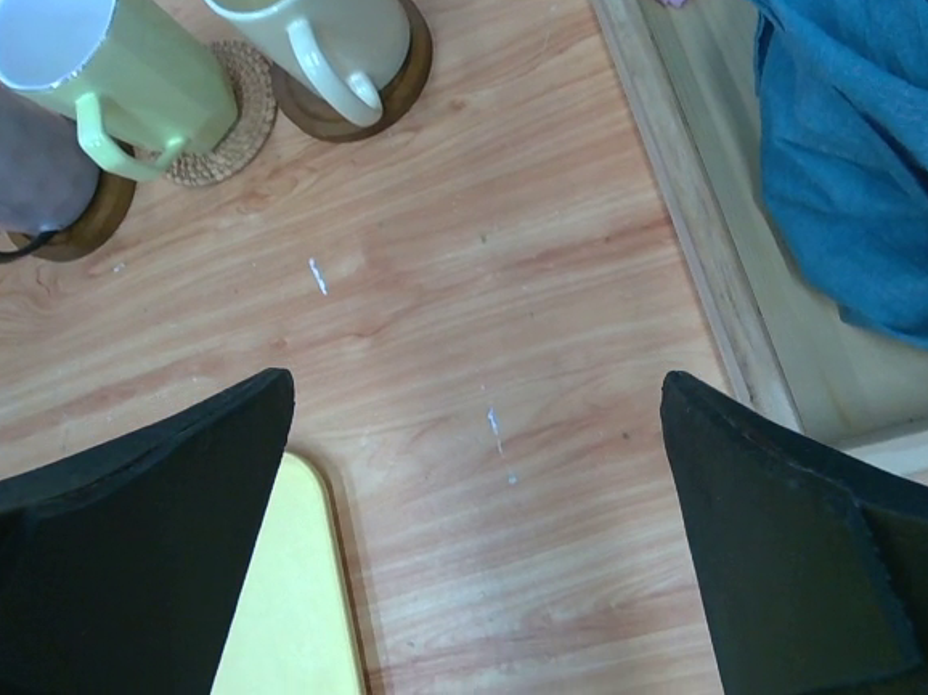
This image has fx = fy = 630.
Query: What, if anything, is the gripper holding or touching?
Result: The gripper does not appear to be holding anything between its fingers.
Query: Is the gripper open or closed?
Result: It is open.
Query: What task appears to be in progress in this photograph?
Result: The gripper appears to be positioned over a wooden surface, possibly to handle one of the household items around it, but the specific task is not clear.
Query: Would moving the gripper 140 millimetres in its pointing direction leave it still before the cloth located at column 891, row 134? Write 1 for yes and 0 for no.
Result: 0
